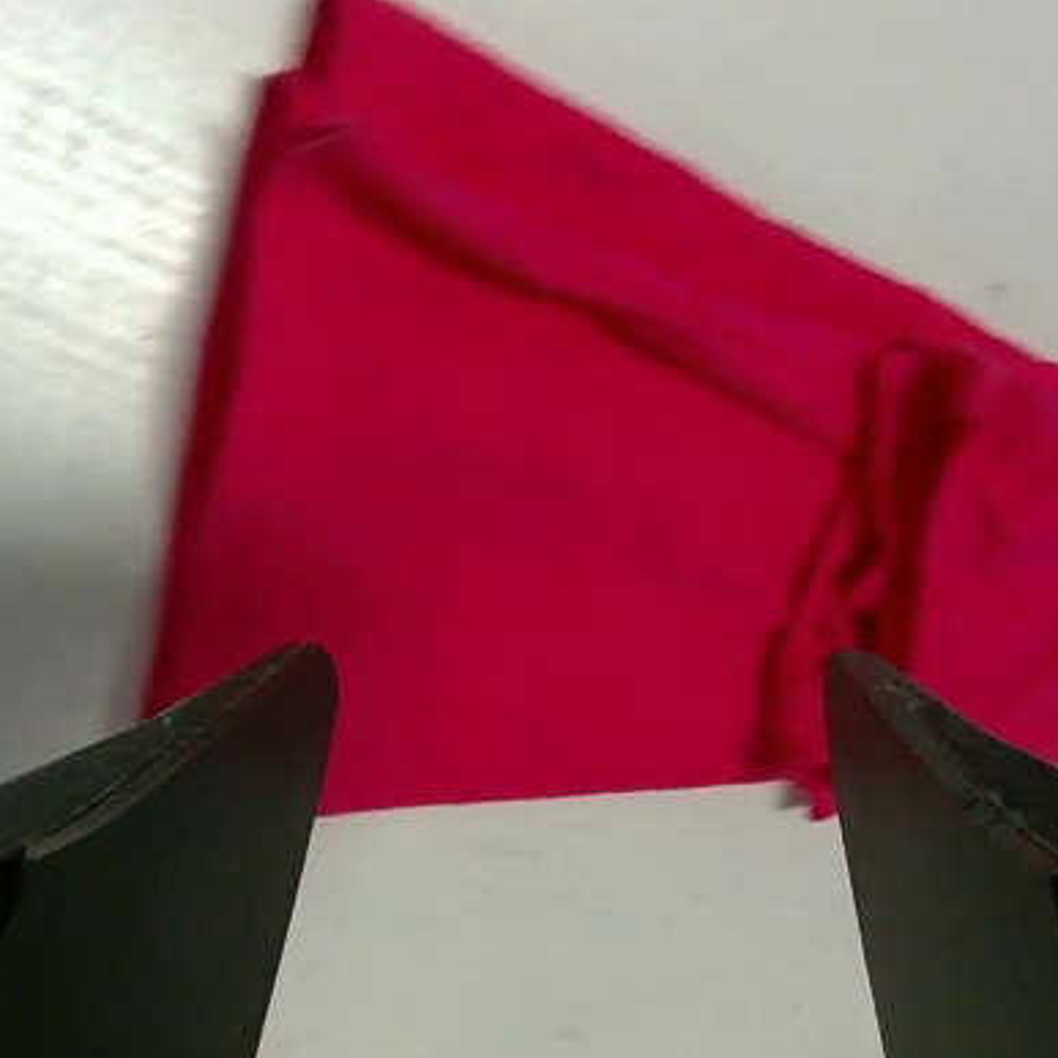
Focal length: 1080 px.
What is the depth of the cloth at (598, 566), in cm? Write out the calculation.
Real size ≈ 17.6 cm
Opposite edges: (478, 798), (778, 224)
Size in pixels = √((778 − 478)² + (798 − 224)²) = 648 px
Distance = focal length × real size / size in pixels = 1080 × 17.6 / 648 = 29.3 cm
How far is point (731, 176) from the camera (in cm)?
29.5
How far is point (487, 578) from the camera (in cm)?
26.6
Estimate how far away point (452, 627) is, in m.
0.26
